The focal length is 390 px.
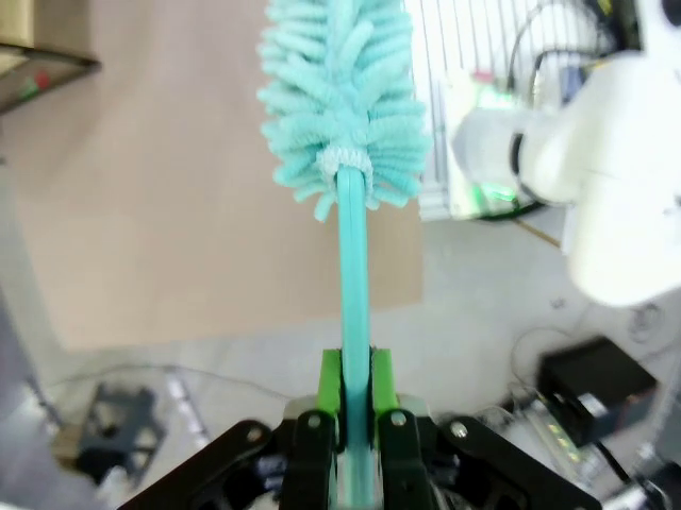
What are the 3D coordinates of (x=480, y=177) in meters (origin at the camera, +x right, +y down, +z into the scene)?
(0.214, -0.134, 0.583)

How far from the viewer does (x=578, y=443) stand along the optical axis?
1.34m

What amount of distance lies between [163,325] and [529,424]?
1.92 m

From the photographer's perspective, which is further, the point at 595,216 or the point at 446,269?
the point at 446,269

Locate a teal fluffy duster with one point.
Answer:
[343, 96]

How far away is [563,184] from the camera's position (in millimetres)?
400

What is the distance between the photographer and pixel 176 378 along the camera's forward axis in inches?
61.18

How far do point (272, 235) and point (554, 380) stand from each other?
5.322ft

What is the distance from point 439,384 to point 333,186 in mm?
1705

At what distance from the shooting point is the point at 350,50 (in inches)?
4.78

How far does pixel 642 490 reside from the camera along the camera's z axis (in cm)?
108.9

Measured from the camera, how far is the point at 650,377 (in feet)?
4.53

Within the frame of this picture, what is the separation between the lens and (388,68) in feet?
0.41

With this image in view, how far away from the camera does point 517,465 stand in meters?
0.08

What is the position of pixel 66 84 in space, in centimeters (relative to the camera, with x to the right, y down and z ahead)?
(-37.5, -23.8, 38.1)

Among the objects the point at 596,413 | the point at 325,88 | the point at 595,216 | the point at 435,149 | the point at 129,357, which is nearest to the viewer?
the point at 325,88

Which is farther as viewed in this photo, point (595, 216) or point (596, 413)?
point (596, 413)

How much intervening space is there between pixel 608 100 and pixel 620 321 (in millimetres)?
2007
